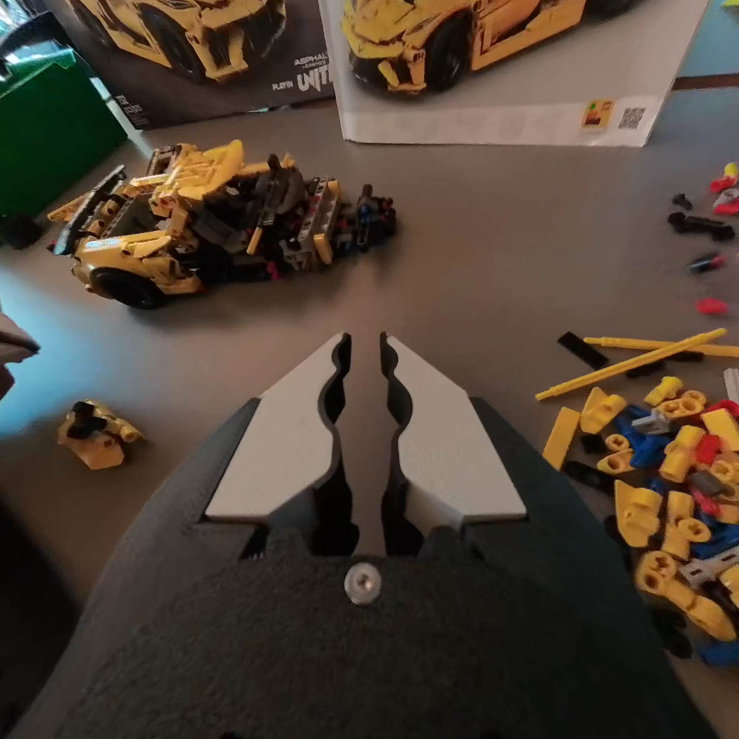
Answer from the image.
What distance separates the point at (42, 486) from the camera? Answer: Depth: 0.209 m.
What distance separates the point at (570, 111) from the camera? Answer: Depth: 0.236 m.
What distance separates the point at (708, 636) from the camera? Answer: Depth: 0.108 m.
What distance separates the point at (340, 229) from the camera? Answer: Depth: 0.250 m.
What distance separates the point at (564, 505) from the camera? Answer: Depth: 0.065 m.
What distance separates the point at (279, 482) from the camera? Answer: Depth: 0.070 m.
